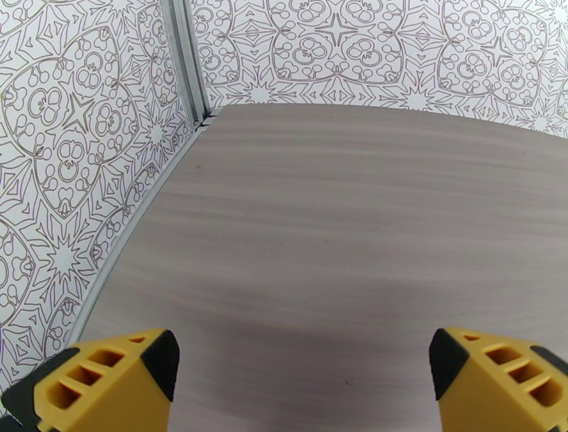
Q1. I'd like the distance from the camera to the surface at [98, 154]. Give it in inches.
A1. It's roughly 11.8 in from the lens.

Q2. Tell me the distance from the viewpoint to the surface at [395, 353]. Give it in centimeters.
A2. Estimated at 16.9 cm.

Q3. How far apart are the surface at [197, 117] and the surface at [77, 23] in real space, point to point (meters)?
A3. About 0.288 m.

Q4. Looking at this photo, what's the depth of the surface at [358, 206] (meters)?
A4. The depth is 0.270 m.

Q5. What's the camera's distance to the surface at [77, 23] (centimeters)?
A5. The depth is 20.7 cm.

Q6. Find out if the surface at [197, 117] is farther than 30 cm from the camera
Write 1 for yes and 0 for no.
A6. 1

